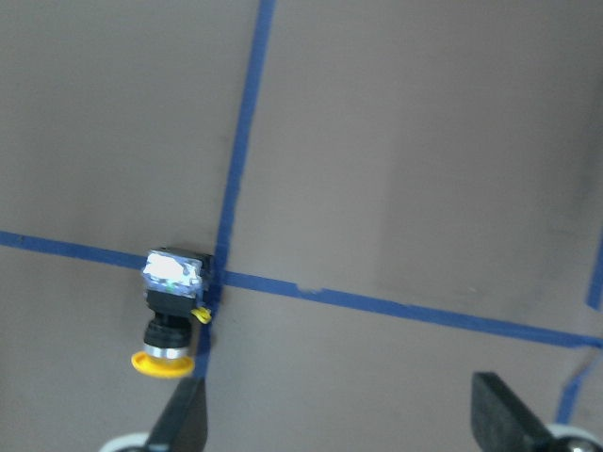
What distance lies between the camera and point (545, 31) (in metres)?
0.268

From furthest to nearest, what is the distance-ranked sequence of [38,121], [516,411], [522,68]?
[38,121] → [522,68] → [516,411]

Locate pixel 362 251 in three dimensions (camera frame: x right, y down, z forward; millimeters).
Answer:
(39, 16, 285)

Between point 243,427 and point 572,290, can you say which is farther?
point 243,427

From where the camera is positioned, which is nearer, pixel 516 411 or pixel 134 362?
pixel 516 411

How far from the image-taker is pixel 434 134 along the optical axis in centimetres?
27.6

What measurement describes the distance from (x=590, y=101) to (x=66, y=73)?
33.5 cm

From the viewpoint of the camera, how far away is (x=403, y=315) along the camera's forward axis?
11.27 inches

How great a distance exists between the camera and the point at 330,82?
278mm

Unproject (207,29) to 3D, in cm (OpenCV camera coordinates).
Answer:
(-6.1, -12.7, 28.0)

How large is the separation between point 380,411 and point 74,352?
0.700 ft

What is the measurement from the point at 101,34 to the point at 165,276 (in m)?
0.165

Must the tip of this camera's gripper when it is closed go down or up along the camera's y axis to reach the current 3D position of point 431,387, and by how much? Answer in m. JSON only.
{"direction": "down", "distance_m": 0.048}

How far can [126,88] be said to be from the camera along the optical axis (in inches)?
11.29

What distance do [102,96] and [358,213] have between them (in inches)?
7.30

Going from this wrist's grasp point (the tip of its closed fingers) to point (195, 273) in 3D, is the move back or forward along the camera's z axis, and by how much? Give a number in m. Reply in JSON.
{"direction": "forward", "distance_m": 0.105}

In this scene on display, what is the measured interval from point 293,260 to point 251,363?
76mm

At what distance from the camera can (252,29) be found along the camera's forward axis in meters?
0.278

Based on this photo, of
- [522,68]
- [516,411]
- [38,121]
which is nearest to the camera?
[516,411]

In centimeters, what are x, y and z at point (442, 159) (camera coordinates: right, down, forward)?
(8.8, -4.3, 27.7)

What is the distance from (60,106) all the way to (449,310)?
29.0 cm

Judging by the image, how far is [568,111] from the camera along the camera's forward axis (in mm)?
270

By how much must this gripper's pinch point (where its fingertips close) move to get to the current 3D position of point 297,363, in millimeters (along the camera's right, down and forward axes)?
(-16, 34, 133)

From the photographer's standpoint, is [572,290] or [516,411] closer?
[516,411]

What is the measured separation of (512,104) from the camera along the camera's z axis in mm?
272

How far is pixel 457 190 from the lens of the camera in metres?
0.278

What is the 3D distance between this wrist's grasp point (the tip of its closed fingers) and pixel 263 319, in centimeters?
13.8
